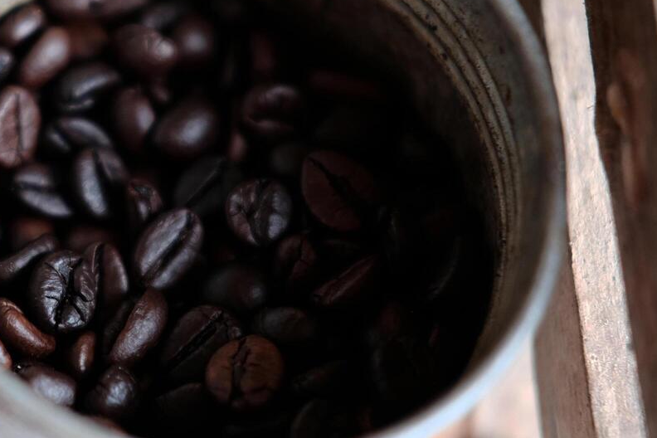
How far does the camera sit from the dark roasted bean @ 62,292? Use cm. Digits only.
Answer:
22.2
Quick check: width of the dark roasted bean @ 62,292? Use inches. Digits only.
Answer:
0.4
